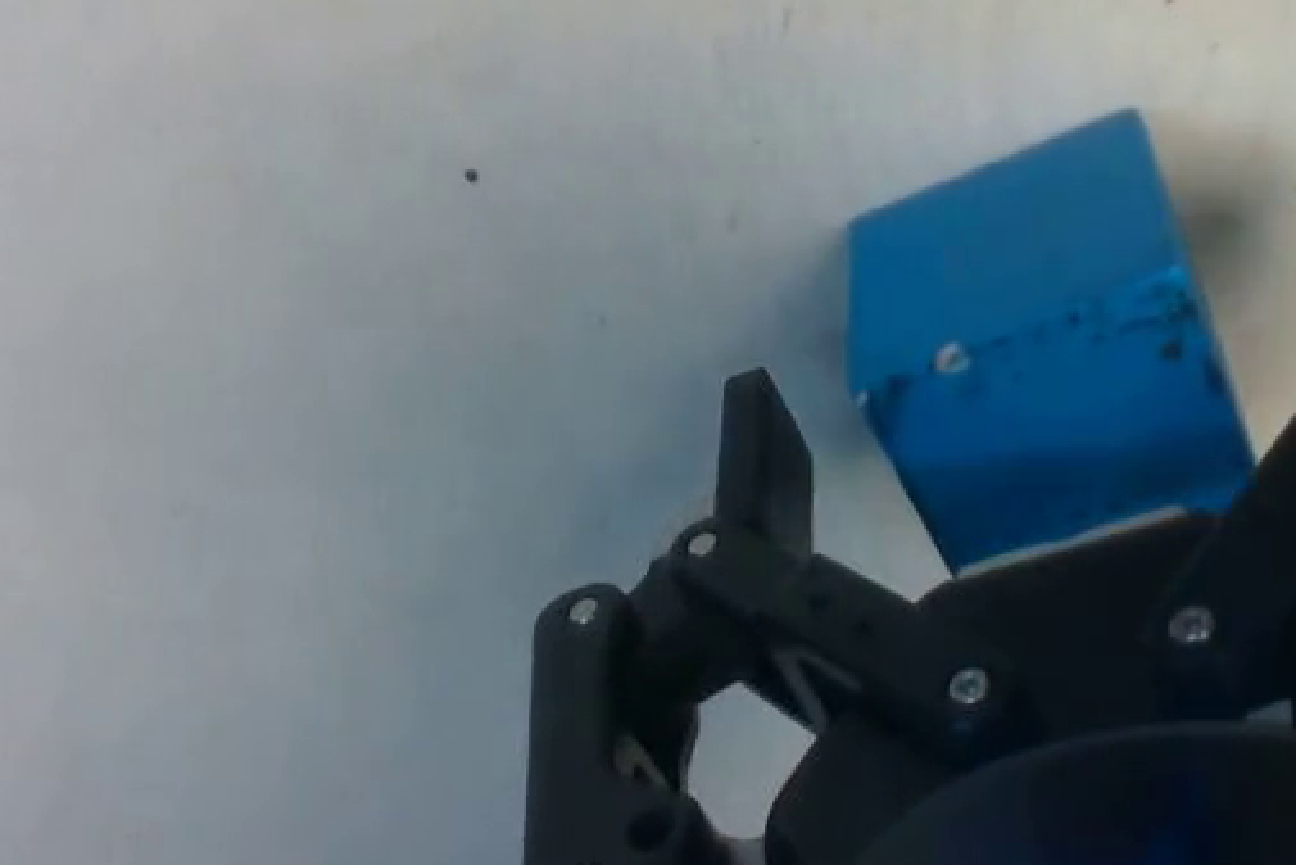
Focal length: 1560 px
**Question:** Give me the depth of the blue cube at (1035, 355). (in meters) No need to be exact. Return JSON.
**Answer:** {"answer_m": 0.22}

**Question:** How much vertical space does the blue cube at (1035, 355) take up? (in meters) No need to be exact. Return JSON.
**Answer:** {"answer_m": 0.05}

